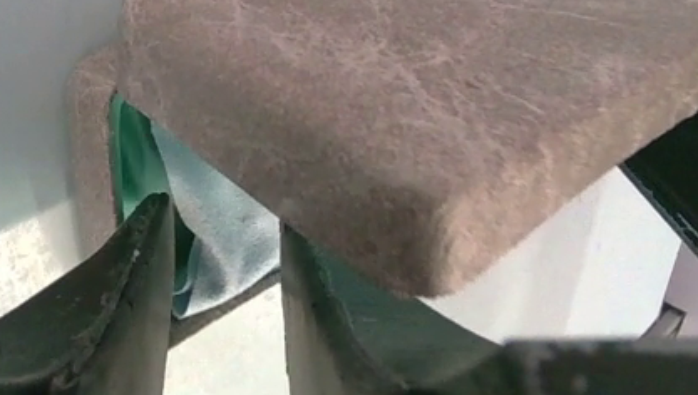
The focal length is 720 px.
<question>What is the depth value of the surface at (x=318, y=270)?</question>
<answer>Around 10.2 cm.</answer>
<question>Judging from the image, how far is the surface at (x=84, y=320) from the surface at (x=616, y=191)?</question>
<answer>Around 37.3 cm.</answer>
<question>Compute the depth of the surface at (x=208, y=377) in camera coordinates.</question>
<answer>Around 20.0 cm.</answer>
<question>Does the surface at (x=616, y=191) appear closer to the camera than the surface at (x=471, y=213) in this picture? (yes/no)</question>
<answer>No.</answer>
<question>Compute the depth of the surface at (x=84, y=320) in camera coordinates.</question>
<answer>Around 8.0 cm.</answer>
<question>What's the depth to the surface at (x=651, y=69)?</question>
<answer>Around 11.1 cm.</answer>
